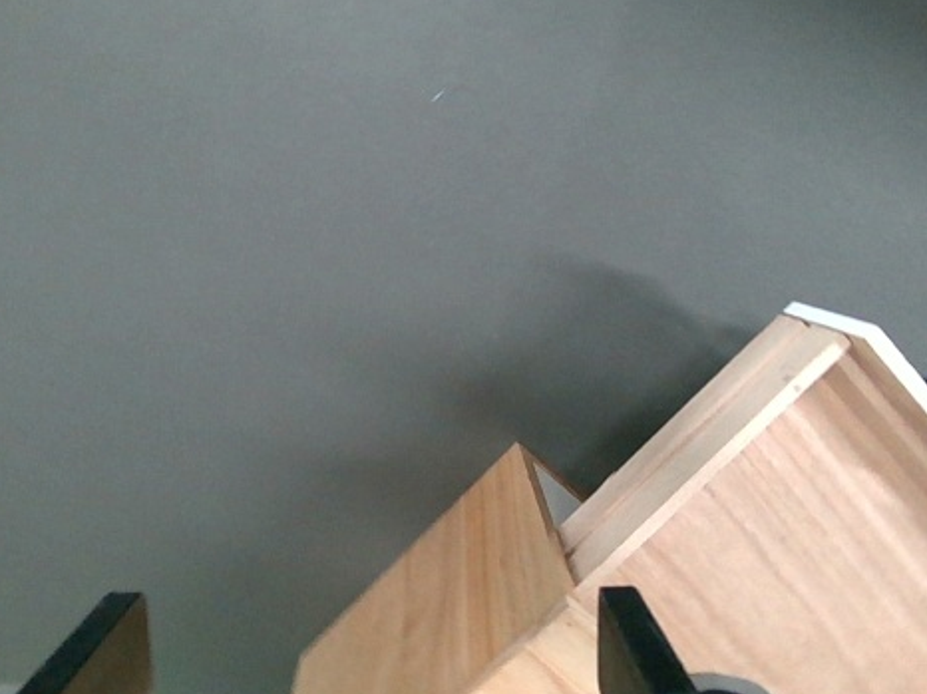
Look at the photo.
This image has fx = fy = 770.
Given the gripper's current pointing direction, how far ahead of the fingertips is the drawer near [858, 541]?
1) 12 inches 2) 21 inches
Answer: 1)
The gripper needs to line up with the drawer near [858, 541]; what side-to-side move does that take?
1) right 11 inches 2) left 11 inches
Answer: 1)
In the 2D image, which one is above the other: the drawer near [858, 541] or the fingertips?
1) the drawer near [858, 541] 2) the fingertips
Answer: 1)
